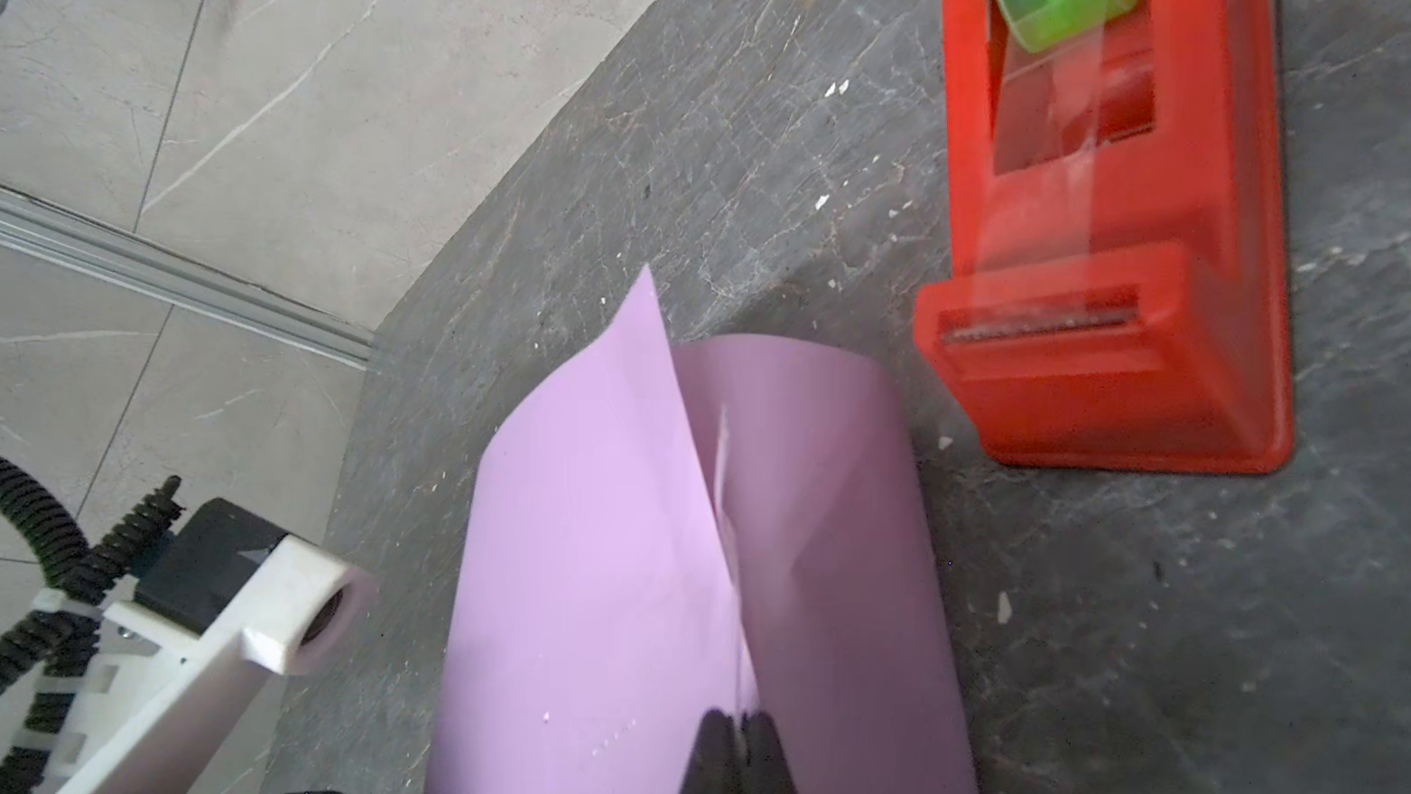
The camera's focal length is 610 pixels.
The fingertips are 84 mm off the table.
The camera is 162 mm above the table.
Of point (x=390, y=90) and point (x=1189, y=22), point (x=390, y=90) is higher.
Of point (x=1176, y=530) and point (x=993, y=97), point (x=1176, y=530) is lower.
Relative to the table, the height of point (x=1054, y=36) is 56 mm.
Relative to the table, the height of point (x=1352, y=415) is 0 mm.
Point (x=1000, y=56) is 56 mm above the table.
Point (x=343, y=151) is 105 mm above the table.
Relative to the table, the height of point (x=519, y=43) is 43 mm.
